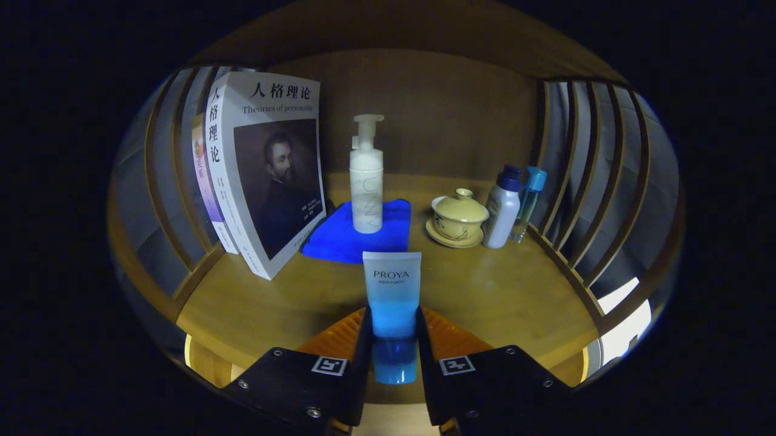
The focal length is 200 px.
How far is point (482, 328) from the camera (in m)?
0.157
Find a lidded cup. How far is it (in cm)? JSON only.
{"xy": [459, 218], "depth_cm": 23.5}
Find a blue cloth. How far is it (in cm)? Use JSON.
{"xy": [339, 239], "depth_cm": 24.3}
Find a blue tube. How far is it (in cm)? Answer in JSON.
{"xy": [391, 303], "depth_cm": 12.3}
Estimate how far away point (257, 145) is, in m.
0.142
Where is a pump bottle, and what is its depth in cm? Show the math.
Position in the image: (365, 181)
Edges: (349, 173), (383, 173)
Apparent span = 383 - 349 = 34 px
Actual span ≈ 4.1 cm
Depth = focal length · actual span / apparent span = 200 · 4.1 / 34 = 24.1 cm
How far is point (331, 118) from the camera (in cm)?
26.8
